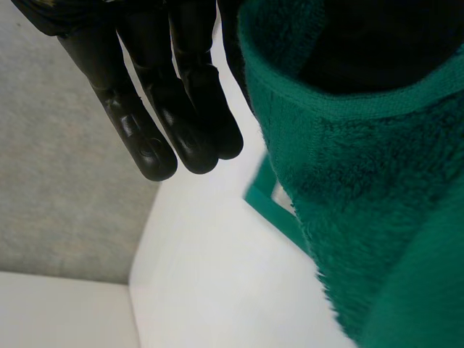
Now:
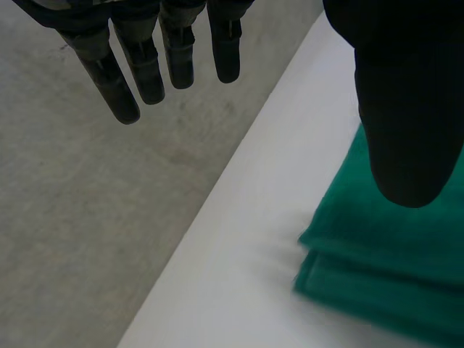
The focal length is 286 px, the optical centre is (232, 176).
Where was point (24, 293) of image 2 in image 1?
[54, 165]
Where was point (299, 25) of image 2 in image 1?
out of view
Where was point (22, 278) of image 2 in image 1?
[47, 152]
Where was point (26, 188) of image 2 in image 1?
[12, 57]
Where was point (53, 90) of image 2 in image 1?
out of view
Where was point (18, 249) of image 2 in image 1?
[31, 123]
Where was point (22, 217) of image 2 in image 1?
[22, 90]
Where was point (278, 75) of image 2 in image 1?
out of view
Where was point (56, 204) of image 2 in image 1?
[52, 71]
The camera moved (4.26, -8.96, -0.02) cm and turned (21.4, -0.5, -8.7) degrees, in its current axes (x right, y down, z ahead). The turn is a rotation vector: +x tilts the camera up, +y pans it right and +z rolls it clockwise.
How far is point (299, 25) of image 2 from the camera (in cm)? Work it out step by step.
In image 1: out of view, so can't triangulate
Depth ≈ 81.5 cm
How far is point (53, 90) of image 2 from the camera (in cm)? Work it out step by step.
In image 1: out of view, so can't triangulate
Depth ≈ 55.7 cm
